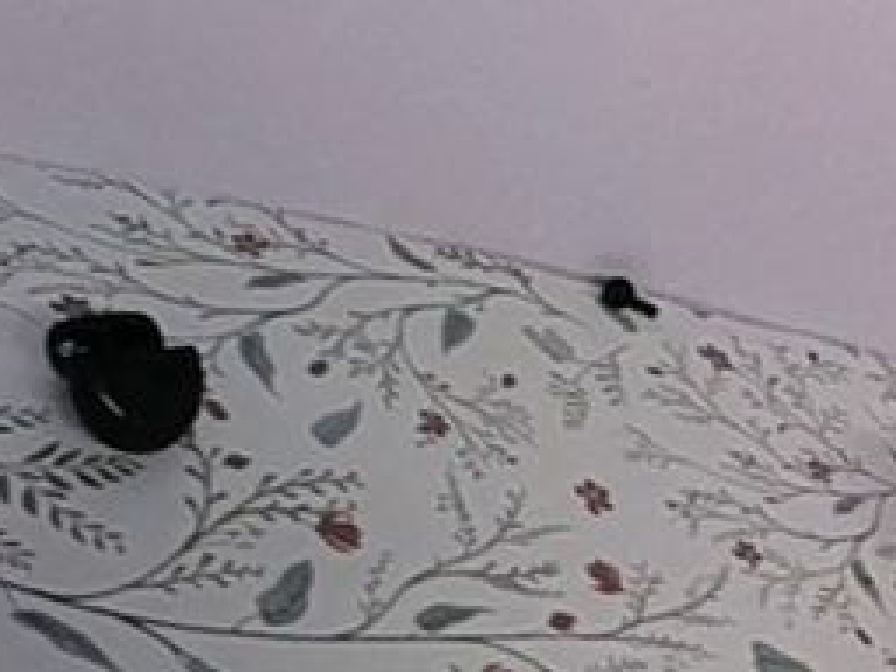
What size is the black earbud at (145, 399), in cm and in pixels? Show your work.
Physical size ≈ 5.1 cm
Edges: (99, 316), (171, 444)
Apparent size = √((171 - 99)² + (444 - 316)²) = 147 px
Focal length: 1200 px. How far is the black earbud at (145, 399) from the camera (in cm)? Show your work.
Distance from the camera = focal length × physical size / apparent size = 1200 × 5.1 / 147 = 41.6 cm
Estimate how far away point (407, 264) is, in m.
0.521
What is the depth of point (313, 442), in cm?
42.7
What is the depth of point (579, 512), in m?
0.451
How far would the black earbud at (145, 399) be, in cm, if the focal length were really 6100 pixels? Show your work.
Distance from the camera = focal length × physical size / apparent size = 6100 × 5.1 / 147 = 211.6 cm
